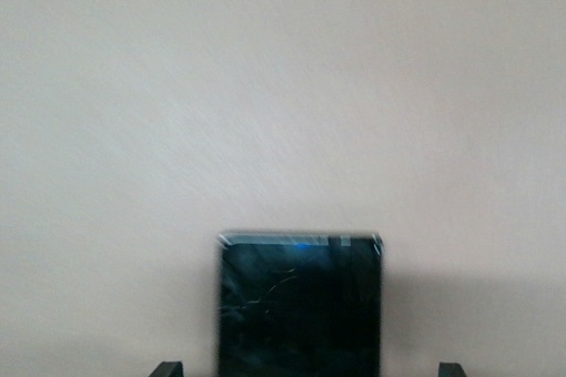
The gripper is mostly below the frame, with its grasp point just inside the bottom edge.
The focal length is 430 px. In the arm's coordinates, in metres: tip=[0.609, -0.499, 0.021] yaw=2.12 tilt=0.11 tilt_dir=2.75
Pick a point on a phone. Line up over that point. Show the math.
Phone: at (300, 350)
Going straight down, the gripper lands at: (311, 372)
Error right in the picture ≈ -0.004 m
Error up in the picture ≈ 0.013 m
Picture right, in the arm's axes = (cos(yaw), sin(yaw)) = (cos(2.12), sin(2.12)) = (-0.522, 0.853)
Picture up, in the arm's axes = (-sin(yaw), cos(yaw)) = (-0.853, -0.522)
Move = error right × picture right + error up × picture up = -0.004 × (-0.522, 0.853) + 0.013 × (-0.853, -0.522) = (-0.009, -0.010) m
New position = tip + move = (0.609, -0.499) + (-0.009, -0.010) = (0.600, -0.509) m
Distance to move = √((-0.009)² + (-0.010)²) = 0.013 m
Lined up before the move (within 0.02 m)? 0.013 < 0.02, so yes
